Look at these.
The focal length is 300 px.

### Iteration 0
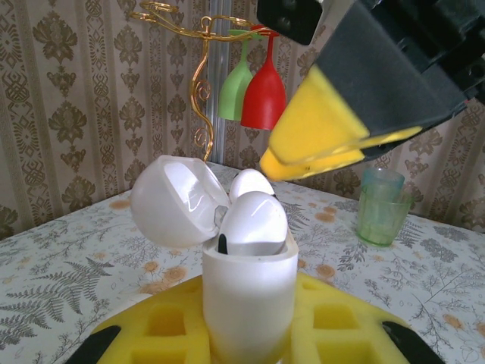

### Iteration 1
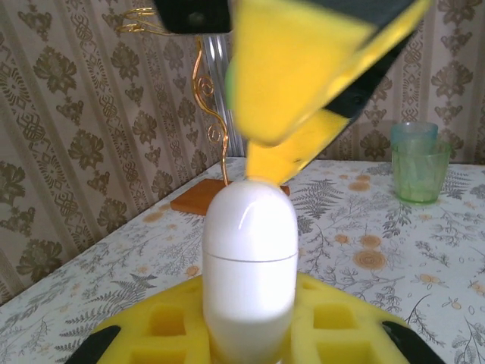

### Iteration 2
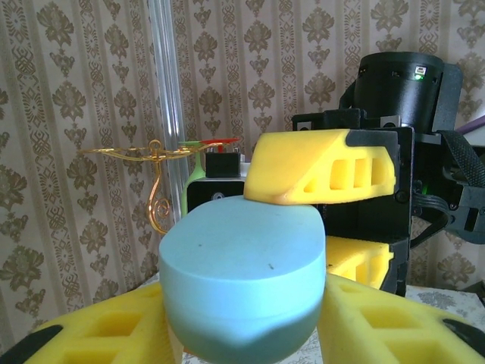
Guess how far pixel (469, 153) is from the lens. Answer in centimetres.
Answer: ~20.4 cm
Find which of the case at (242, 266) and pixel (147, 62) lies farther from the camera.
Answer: pixel (147, 62)
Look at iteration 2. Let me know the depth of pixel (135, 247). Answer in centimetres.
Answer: ~72.0 cm
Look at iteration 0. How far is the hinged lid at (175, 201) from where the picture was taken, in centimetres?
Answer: ~5.5 cm
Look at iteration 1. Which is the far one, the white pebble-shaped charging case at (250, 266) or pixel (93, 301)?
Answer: pixel (93, 301)
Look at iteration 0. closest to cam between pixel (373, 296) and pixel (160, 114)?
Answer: pixel (373, 296)
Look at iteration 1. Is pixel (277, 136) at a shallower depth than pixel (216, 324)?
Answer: no
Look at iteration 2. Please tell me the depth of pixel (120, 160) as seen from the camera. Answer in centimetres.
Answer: ~67.5 cm
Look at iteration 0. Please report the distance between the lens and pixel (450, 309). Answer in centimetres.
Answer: ~38.5 cm
